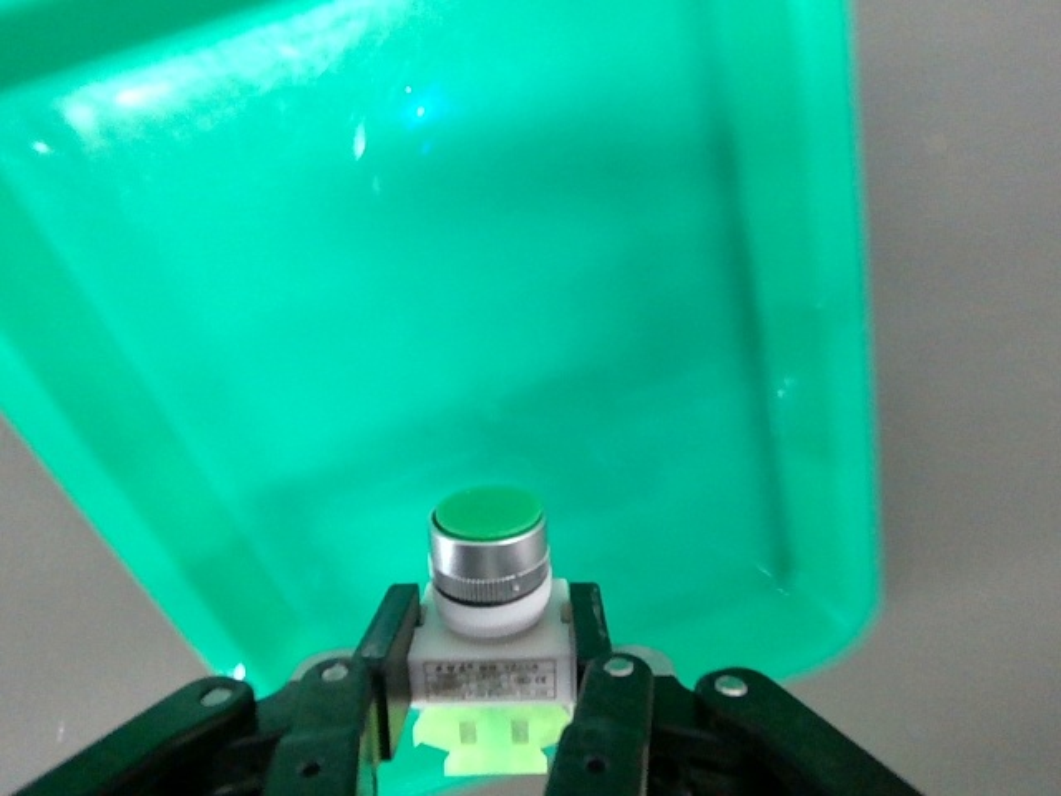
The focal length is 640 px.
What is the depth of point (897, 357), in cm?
25.9
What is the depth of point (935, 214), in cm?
23.4
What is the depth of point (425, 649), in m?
0.14
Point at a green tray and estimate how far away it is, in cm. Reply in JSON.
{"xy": [352, 261], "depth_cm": 21.2}
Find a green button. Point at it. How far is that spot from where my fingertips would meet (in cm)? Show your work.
Where the fingertips would meet: pixel (495, 648), depth ≈ 16.4 cm
Green button: pixel (484, 513), depth ≈ 15.2 cm
Ahead = object depth - fingertip depth = 15.2 - 16.4 = -1.2 cm
Right of the fingertips ≈ -0.2 cm
Down from the fingertips ≈ -3.7 cm
Distance = sqrt(ahead^2 + right^2 + down^2) = sqrt((-1.2)^2 + (-0.2)^2 + (-3.7)^2) = 3.9 cm
